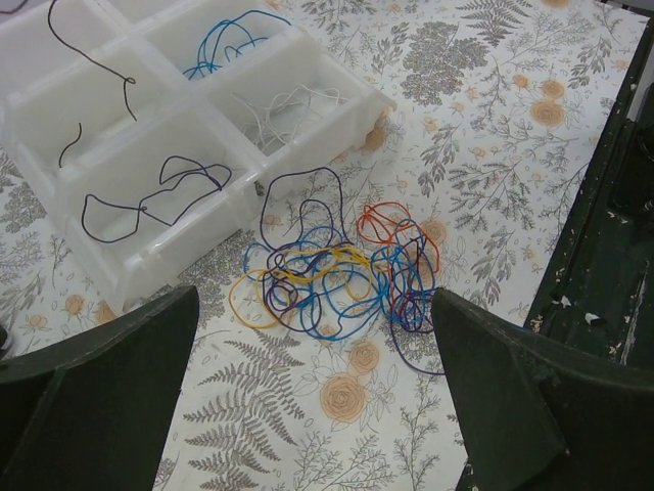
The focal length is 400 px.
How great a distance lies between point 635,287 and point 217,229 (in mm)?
410

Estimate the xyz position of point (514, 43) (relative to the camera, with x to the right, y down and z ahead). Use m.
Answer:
(0.259, -0.272, 0.525)

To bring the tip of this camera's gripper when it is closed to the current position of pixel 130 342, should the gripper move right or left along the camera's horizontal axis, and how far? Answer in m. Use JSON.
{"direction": "left", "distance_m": 0.044}

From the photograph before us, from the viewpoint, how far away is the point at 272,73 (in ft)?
1.431

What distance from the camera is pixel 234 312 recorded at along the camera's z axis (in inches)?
15.17

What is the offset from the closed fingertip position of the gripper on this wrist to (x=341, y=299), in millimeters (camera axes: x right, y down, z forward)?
(23, 30, 240)

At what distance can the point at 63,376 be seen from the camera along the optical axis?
0.071 m

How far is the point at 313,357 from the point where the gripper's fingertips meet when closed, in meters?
0.233

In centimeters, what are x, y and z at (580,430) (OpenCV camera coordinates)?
(4.4, 3.0, 6.6)

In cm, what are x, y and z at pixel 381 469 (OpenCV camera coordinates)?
(5.2, 18.2, 33.0)

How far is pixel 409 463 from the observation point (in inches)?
13.01

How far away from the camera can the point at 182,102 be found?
394 mm

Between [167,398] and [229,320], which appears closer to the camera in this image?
[167,398]

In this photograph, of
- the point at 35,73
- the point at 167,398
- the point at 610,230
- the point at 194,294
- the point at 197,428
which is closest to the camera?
the point at 167,398

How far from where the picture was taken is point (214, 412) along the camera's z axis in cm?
35.1

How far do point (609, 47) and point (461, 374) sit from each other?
0.603 metres

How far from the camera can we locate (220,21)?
485mm

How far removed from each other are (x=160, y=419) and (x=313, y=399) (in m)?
0.254

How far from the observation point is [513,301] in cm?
38.4

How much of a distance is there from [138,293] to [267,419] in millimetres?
164

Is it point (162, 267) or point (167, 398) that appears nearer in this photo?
point (167, 398)

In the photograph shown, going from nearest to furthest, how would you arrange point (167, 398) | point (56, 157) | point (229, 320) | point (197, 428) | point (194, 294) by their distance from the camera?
point (167, 398), point (194, 294), point (197, 428), point (229, 320), point (56, 157)

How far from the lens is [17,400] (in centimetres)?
6.1

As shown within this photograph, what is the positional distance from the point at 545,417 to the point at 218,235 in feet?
1.149

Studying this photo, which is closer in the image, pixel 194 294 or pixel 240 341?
pixel 194 294

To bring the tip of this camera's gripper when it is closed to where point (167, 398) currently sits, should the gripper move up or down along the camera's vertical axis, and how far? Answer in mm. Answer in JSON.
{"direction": "down", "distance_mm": 27}

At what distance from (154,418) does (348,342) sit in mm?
274
